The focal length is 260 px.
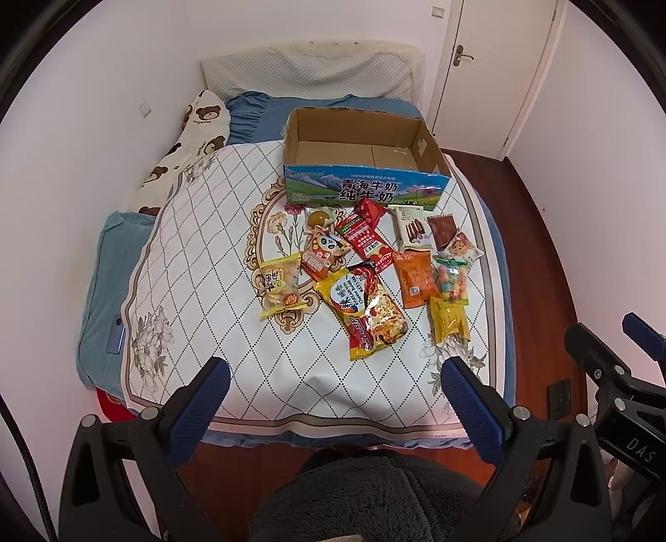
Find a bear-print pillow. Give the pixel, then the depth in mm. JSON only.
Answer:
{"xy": [187, 142], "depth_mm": 1069}

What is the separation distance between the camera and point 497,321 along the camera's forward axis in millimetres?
464

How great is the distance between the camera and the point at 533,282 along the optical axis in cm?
134.5

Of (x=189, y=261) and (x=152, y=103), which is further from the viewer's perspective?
(x=152, y=103)

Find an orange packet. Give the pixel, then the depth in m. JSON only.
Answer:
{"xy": [412, 277], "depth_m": 0.468}

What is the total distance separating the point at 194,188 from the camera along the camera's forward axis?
21.27 inches

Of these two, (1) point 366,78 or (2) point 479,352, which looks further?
(1) point 366,78

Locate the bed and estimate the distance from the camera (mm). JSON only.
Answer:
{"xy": [187, 259], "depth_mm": 462}

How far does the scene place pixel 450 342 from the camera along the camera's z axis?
0.43 m

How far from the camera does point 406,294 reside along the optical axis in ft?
1.51

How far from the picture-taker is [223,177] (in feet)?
1.77

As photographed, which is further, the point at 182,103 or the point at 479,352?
the point at 182,103

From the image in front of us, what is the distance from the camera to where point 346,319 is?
0.44 m

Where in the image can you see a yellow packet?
[448, 319]

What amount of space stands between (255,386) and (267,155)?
520mm

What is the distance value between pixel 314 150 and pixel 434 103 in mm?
1636

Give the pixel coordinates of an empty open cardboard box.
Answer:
(366,167)

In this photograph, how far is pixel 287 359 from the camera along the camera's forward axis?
1.385 feet

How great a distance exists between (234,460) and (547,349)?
6.168 ft

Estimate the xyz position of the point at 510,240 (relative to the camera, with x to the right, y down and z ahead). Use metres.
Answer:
(1.247, -0.300, 1.485)

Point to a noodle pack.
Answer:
[366,311]

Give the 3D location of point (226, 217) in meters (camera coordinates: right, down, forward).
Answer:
(-0.229, -0.139, 0.494)

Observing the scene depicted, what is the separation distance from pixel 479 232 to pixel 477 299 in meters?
0.16
